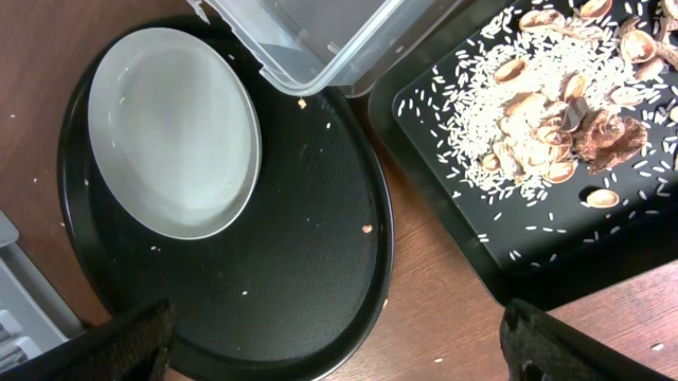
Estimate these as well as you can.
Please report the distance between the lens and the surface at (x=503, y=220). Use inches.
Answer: 9.9
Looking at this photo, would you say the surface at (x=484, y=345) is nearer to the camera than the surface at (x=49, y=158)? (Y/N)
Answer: Y
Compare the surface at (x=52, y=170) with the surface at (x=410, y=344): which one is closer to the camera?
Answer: surface at (x=410, y=344)
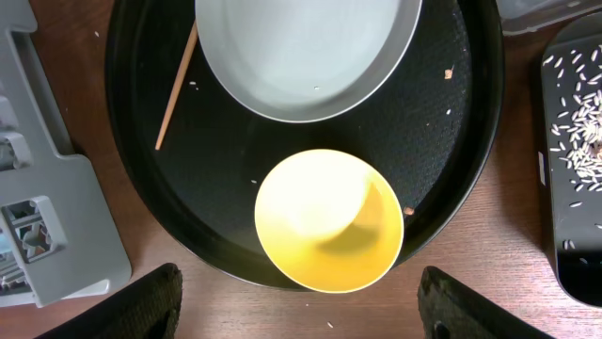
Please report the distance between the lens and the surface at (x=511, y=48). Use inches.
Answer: 8.7
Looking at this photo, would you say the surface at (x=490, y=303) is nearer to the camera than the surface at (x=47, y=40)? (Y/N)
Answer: Y
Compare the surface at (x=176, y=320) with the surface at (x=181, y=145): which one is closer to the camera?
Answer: surface at (x=176, y=320)
